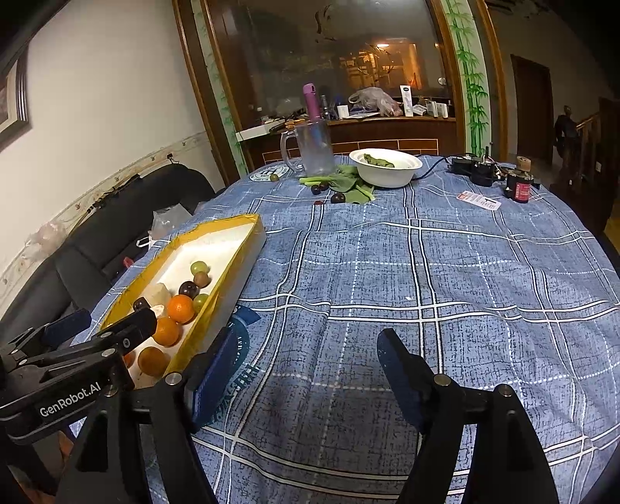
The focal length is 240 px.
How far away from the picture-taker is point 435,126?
2.814ft

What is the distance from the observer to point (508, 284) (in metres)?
0.196

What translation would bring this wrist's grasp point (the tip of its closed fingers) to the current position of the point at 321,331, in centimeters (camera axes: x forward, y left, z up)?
(8.7, -1.3, -2.3)

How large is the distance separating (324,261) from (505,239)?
0.270 meters

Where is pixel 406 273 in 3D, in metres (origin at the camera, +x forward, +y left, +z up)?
(0.254, -0.114, -0.008)

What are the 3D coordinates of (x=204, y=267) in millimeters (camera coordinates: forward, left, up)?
(330, 151, -1)

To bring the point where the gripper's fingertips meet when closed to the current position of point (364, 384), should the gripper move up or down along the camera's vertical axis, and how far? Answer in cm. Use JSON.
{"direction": "down", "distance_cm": 5.6}

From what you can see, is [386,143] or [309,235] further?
[386,143]

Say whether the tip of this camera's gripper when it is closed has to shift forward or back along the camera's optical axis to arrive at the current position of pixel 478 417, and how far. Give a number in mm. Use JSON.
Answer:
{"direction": "back", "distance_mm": 76}

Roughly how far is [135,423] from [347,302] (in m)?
0.213

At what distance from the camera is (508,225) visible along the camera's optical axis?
0.274m

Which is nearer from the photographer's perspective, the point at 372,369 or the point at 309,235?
the point at 372,369

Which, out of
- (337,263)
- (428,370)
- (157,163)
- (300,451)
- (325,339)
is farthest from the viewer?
(157,163)

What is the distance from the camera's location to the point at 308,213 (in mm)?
394

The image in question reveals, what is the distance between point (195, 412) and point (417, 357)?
3.33 inches

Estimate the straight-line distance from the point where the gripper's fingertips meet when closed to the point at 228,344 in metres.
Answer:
0.047

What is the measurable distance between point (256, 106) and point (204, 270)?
144.0cm

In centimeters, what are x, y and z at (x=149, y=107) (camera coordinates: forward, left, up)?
(104.6, 103.4, 105.3)

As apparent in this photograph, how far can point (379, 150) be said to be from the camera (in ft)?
1.578

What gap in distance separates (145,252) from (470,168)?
1262mm

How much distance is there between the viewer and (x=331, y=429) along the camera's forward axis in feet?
0.471

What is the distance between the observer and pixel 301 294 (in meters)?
0.263

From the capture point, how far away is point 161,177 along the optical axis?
1100mm

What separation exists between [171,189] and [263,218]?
41.60 inches

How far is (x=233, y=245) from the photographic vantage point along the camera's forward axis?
1.260ft

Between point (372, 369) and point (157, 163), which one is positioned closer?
point (372, 369)

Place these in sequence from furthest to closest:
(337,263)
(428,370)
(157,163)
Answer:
(157,163), (337,263), (428,370)
